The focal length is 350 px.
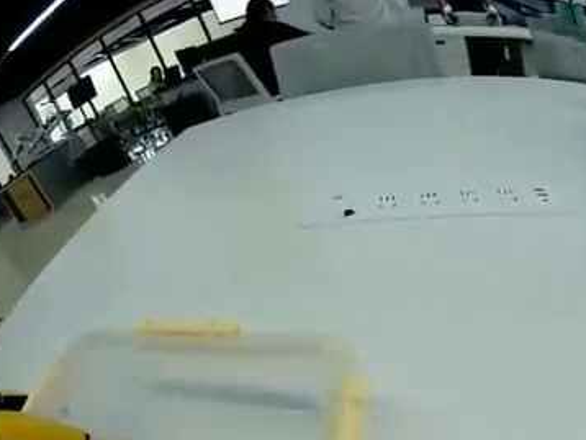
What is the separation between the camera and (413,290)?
23.6 cm

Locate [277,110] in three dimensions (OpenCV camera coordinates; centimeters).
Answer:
(-3.0, -26.5, 80.3)

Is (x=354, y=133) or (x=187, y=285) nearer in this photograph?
(x=187, y=285)

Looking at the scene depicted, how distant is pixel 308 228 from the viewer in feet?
1.102

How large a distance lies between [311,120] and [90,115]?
13.642 feet

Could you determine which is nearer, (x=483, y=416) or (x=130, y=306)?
(x=483, y=416)

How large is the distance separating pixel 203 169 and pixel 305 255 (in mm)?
351

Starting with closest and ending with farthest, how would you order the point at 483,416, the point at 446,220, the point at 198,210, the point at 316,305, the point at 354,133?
the point at 483,416 < the point at 316,305 < the point at 446,220 < the point at 198,210 < the point at 354,133

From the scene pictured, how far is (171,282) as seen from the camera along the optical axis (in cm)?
32.5

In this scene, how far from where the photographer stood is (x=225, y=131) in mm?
780

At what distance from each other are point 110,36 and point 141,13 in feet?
1.732

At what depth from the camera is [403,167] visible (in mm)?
392

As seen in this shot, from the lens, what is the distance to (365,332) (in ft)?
0.707

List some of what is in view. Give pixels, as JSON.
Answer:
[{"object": "container", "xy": [205, 431]}]

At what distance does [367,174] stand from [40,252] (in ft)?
10.003

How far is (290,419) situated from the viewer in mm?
153

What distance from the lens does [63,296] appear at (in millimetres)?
371

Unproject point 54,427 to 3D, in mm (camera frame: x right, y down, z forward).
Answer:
(-91, 77, 91)
